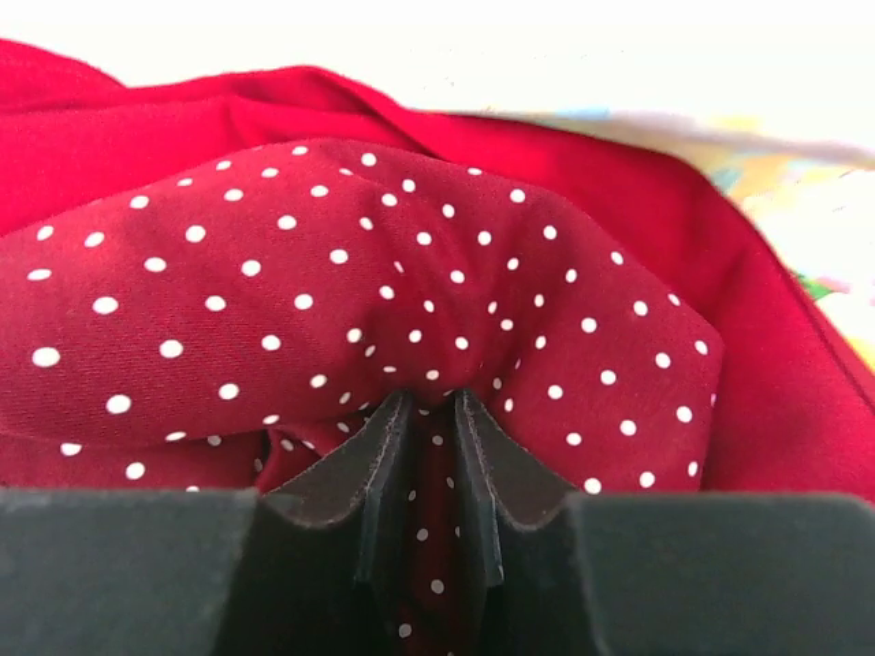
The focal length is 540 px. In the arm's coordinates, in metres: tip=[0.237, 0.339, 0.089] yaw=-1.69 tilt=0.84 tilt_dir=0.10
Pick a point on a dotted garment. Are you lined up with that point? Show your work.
Dotted garment: pixel (213, 321)
Spot straight below the gripper: (433, 403)
Error right in the picture ~ -0.032 m
Error up in the picture ~ 0.023 m
Picture right, in the arm's axes = (cos(yaw), sin(yaw)) = (cos(-1.69), sin(-1.69)) = (-0.119, -0.993)
Picture up, in the arm's axes = (-sin(yaw), cos(yaw)) = (0.993, -0.119)
Move = error right * picture right + error up * picture up = -0.032 * (-0.119, -0.993) + 0.023 * (0.993, -0.119) = (0.027, 0.029) m
Goal = tip + move = (0.237, 0.339) + (0.027, 0.029) = (0.264, 0.368) m
Distance to move = sqrt(0.027**2 + 0.029**2) = 0.040 m
Lined up (within 0.02 m)? 0.040 >= 0.02, so no
